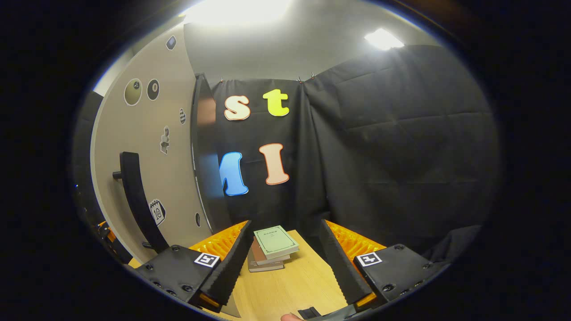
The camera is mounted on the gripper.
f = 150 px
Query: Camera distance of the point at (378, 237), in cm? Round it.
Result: 55cm
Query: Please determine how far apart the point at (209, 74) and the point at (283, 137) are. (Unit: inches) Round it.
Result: 34in
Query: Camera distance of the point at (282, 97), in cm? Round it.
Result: 96cm
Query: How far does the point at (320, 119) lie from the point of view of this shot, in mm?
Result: 870mm
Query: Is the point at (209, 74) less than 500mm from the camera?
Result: no
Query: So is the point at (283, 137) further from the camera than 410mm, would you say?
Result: yes
